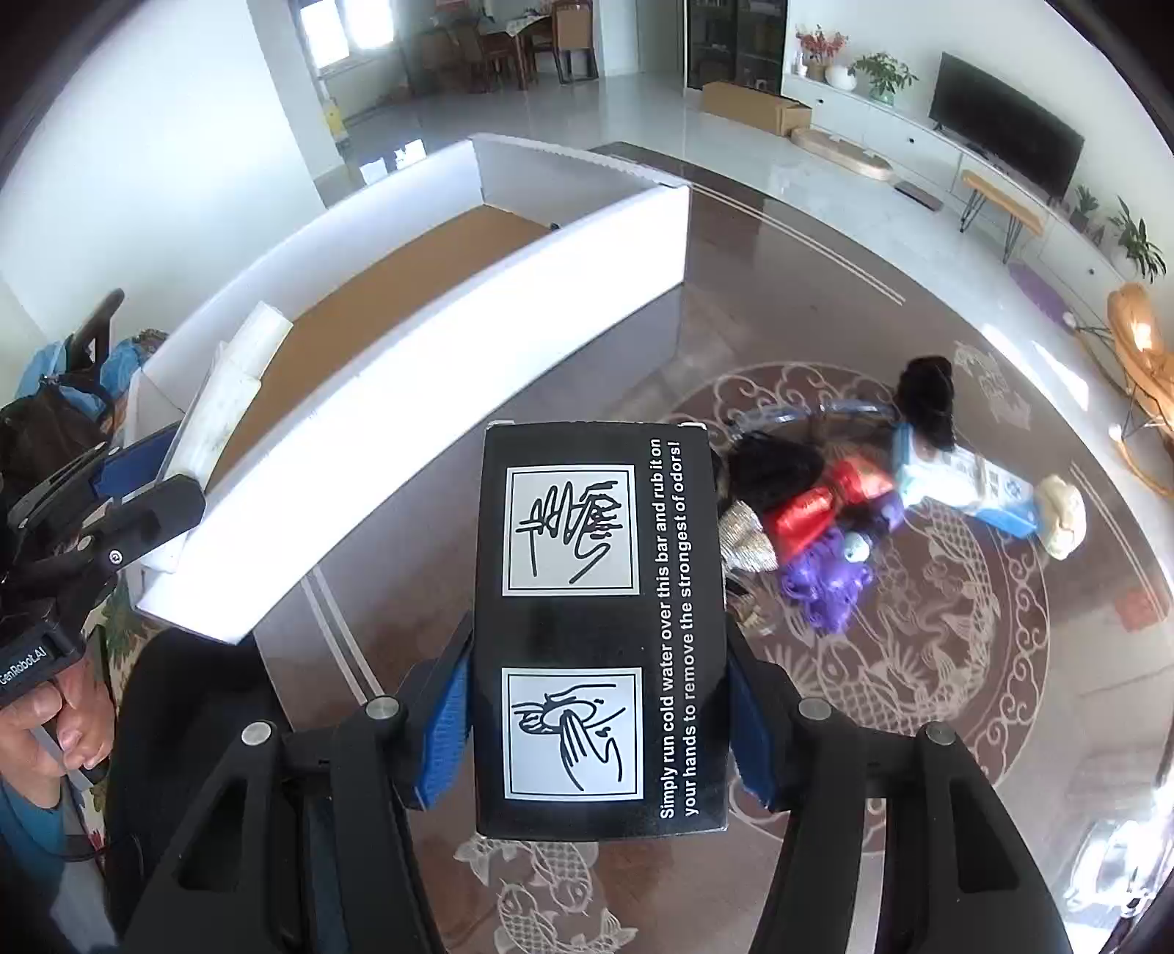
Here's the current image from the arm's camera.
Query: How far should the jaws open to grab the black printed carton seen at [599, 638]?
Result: 59 mm.
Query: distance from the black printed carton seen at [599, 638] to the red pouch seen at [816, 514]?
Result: 191 mm.
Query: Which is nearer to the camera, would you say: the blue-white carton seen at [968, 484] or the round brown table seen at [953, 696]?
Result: The round brown table.
